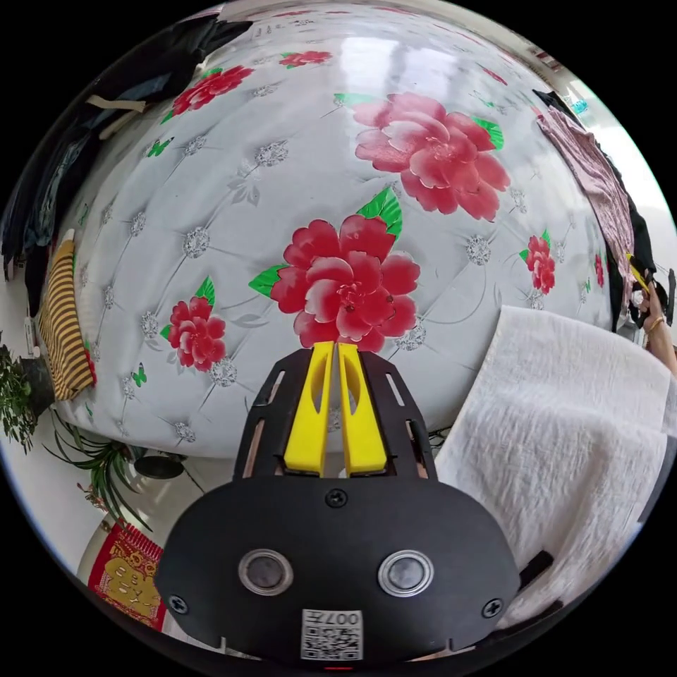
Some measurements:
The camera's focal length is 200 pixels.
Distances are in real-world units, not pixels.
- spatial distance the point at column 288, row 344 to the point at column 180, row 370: 14.3 centimetres
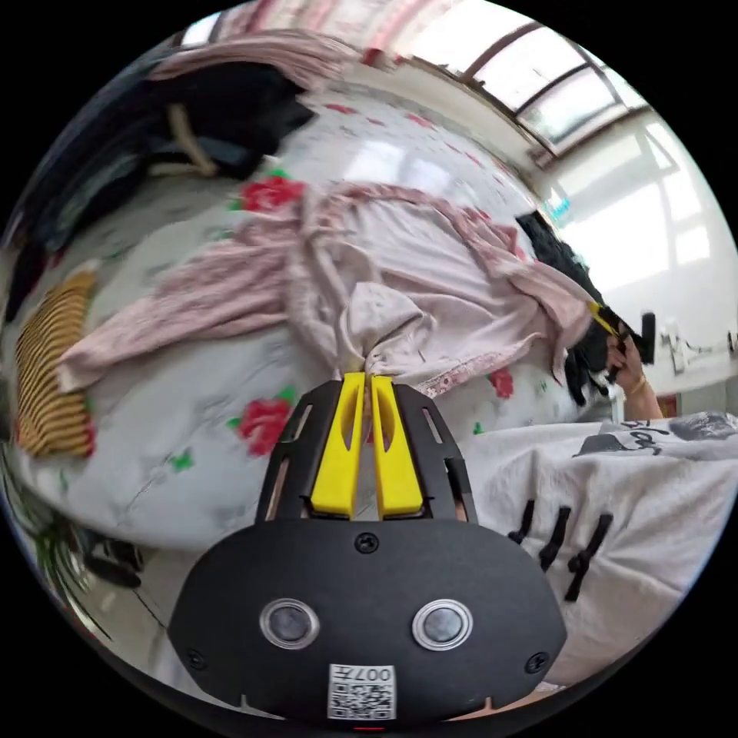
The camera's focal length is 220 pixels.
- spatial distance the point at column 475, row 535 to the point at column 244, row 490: 27.8 centimetres
